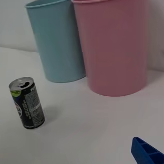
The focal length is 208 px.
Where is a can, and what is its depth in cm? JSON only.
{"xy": [27, 103], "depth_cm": 41.5}
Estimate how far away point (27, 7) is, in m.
0.526
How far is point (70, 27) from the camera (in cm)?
52.1
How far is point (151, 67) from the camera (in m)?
0.560
